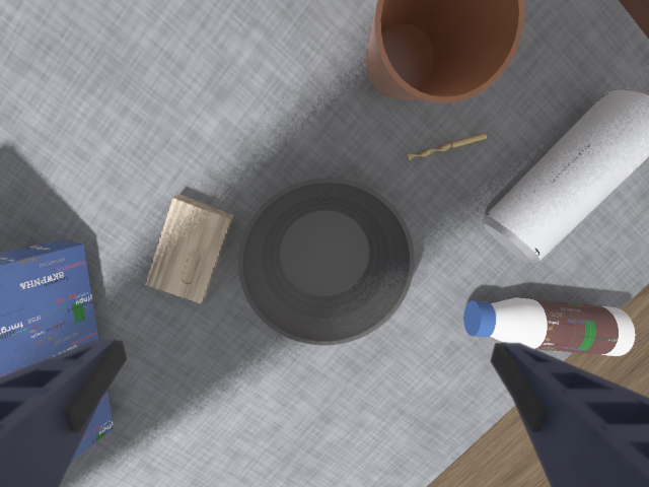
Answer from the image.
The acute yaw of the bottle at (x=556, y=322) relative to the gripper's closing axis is 6°.
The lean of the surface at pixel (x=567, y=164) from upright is 38°.
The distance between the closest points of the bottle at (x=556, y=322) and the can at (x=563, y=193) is 3.7 centimeters.
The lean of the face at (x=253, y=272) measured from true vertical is 38°.
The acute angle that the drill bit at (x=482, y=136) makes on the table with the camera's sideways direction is 15°.
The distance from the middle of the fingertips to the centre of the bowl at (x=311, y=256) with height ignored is 5.6 centimeters.
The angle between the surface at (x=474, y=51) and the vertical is 7°.
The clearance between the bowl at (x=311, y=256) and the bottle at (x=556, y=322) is 6.6 centimeters.
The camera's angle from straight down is 16°.
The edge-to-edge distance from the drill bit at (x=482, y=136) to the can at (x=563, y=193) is 4.1 centimeters.
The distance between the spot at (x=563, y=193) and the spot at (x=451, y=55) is 12.4 centimeters.
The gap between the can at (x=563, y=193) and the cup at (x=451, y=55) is 9.7 centimeters.
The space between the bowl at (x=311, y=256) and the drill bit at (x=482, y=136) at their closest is 4.6 centimeters.
